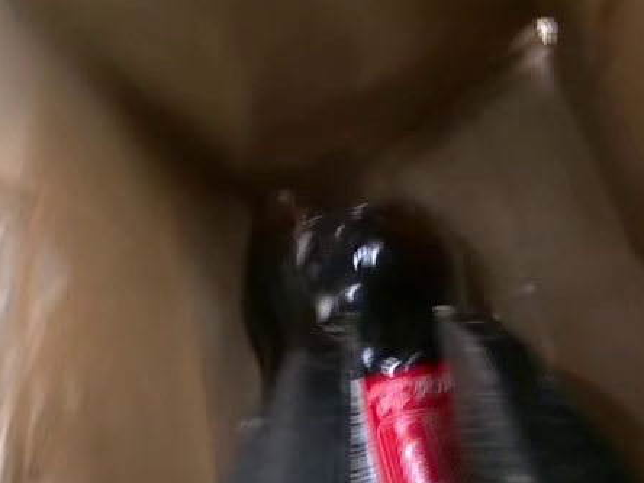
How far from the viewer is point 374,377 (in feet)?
0.327

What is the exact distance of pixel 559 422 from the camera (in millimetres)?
64

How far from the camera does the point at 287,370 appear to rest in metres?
0.078

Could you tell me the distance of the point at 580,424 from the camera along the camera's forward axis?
2.54 inches

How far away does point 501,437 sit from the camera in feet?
0.209

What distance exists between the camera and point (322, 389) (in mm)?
75

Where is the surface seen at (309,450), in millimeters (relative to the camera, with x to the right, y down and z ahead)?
(-1, 24, 63)

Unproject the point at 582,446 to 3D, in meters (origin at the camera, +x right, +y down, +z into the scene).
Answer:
(0.029, 0.023, 0.061)

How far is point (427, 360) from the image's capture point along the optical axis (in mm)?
103

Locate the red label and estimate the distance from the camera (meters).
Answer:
(403,451), 0.090 meters

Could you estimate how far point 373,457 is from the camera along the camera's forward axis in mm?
91
